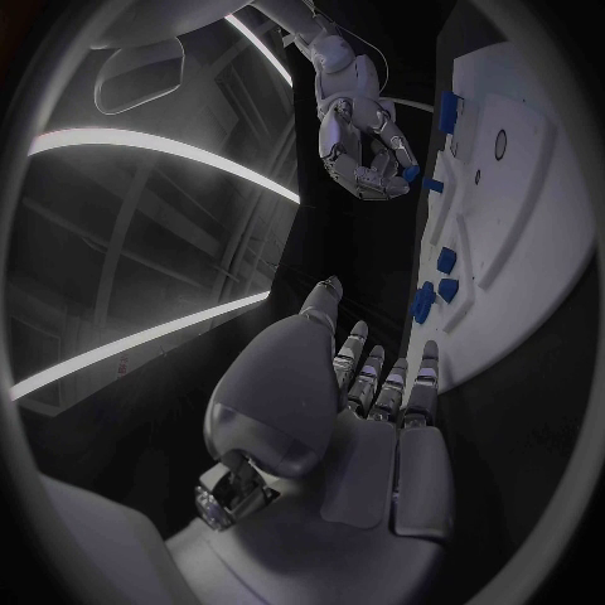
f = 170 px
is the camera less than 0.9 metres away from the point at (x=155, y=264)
Nope
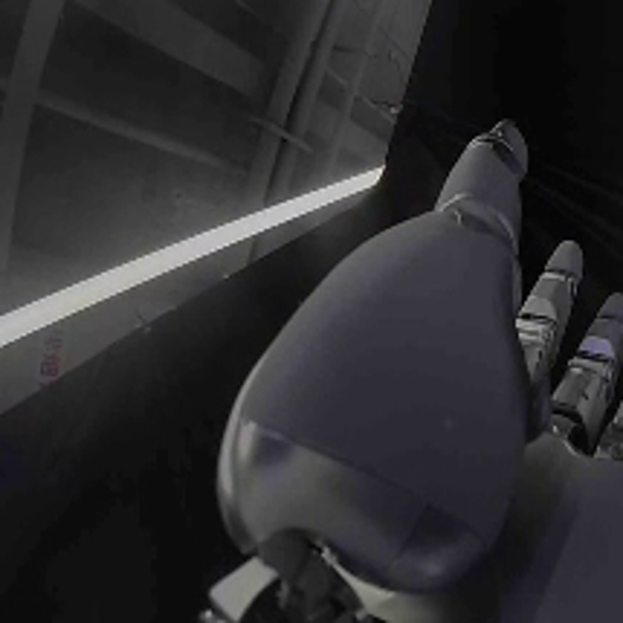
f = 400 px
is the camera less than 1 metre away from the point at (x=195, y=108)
Nope
